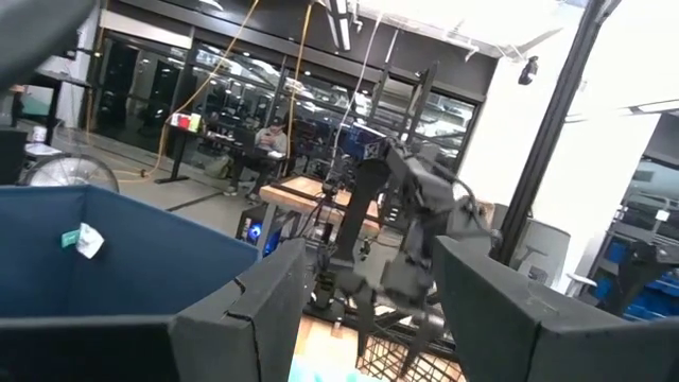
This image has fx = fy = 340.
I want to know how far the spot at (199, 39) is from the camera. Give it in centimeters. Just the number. 464.5
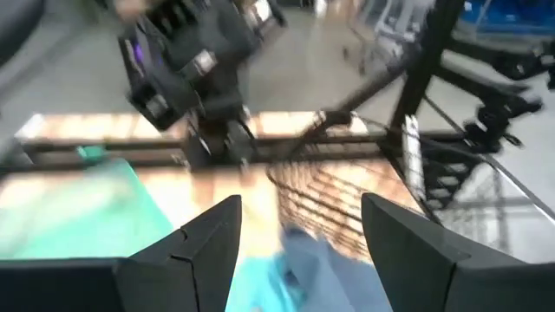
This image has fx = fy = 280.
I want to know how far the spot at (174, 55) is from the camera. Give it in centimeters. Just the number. 33.1
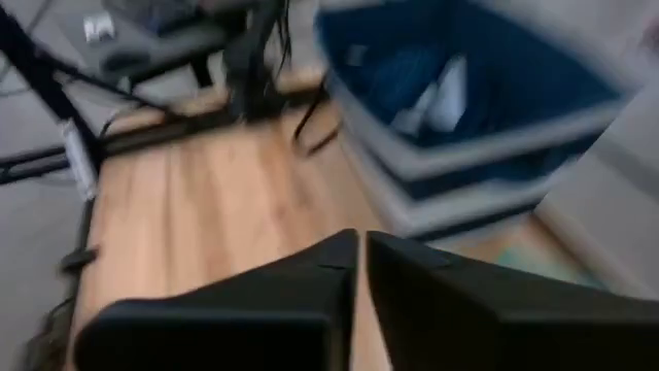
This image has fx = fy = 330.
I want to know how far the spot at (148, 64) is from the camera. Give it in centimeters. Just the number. 87.6
